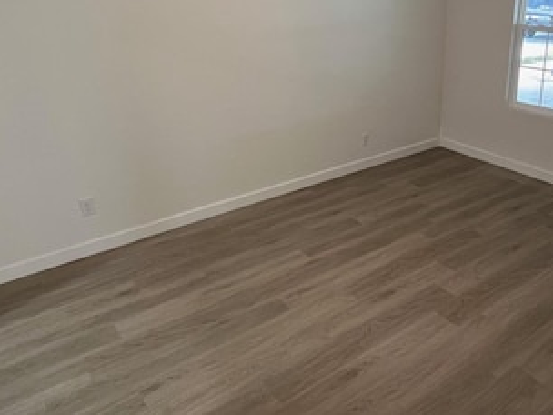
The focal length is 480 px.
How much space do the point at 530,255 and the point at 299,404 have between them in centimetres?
173

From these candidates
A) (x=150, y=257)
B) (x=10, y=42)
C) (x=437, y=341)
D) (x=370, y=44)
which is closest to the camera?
(x=437, y=341)

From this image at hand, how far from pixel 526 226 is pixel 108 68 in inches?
114

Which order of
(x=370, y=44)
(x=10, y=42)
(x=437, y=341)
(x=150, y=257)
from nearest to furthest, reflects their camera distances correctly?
(x=437, y=341) < (x=10, y=42) < (x=150, y=257) < (x=370, y=44)

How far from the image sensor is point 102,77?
9.90ft

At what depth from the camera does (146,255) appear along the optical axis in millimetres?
3287

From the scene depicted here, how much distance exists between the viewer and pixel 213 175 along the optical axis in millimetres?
3619

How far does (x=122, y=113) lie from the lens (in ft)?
10.3

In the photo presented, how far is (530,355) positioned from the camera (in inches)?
83.2

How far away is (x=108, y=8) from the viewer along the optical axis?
2.89 meters

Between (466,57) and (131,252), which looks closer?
(131,252)

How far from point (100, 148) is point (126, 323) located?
43.8 inches

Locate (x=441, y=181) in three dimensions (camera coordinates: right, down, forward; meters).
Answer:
(1.43, -0.23, 3.93)

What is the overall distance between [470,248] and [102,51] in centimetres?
253

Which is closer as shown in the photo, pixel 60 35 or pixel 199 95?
pixel 60 35

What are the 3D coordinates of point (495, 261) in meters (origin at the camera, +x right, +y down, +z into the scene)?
(1.36, 0.33, 2.79)

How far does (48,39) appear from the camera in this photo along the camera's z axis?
282 cm

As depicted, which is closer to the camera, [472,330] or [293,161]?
[472,330]

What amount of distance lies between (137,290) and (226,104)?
4.48 ft

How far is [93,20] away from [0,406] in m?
1.97

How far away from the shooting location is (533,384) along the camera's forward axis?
1.97 meters

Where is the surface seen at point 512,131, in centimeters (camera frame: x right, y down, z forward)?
(213, -68, 397)

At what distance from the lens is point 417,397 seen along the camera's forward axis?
2010mm
